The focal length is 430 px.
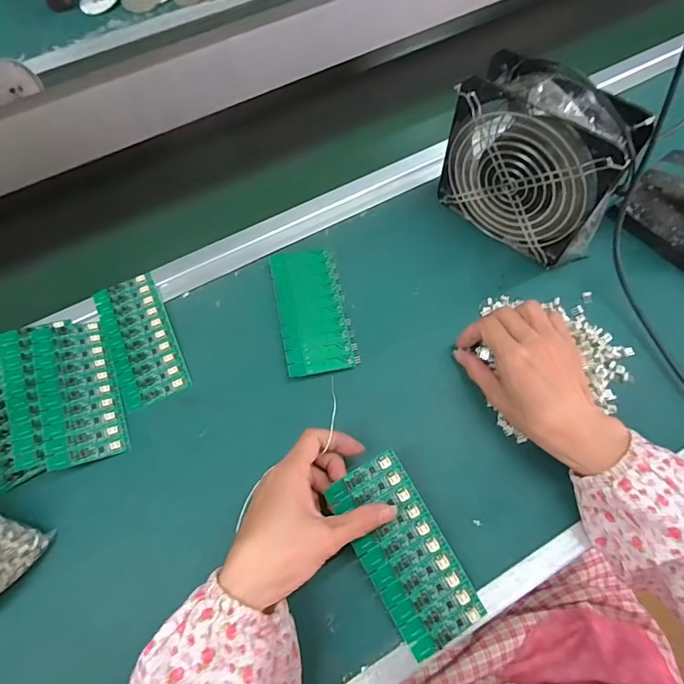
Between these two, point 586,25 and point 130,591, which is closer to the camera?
point 130,591

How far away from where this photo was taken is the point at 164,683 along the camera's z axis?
0.236 m

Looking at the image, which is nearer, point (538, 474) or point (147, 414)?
point (538, 474)

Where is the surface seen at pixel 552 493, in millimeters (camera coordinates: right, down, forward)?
(172, 123, 348)

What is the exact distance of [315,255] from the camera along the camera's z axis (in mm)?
456

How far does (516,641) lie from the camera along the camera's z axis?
0.430 m

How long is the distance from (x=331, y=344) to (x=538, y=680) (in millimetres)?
397

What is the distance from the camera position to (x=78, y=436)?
37.1 centimetres

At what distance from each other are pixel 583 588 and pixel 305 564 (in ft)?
1.262

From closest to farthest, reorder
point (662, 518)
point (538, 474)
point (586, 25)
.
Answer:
point (662, 518)
point (538, 474)
point (586, 25)

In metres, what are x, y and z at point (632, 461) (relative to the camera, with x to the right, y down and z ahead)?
(0.207, 0.085, 0.304)

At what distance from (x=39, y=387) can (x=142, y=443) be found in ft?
0.347

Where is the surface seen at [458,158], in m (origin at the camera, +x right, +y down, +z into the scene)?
(0.116, -0.182, 0.424)

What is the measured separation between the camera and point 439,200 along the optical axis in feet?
1.589

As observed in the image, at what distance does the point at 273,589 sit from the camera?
262 millimetres

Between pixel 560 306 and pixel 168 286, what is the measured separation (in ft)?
1.331

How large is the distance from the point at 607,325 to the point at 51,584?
0.554 meters

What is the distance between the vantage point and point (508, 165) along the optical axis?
387 millimetres

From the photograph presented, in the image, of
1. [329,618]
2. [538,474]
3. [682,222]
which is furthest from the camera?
[682,222]

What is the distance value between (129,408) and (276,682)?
0.831 feet

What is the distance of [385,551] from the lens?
31.8cm

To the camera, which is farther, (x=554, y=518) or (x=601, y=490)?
(x=554, y=518)

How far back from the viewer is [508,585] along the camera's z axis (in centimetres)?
32.6
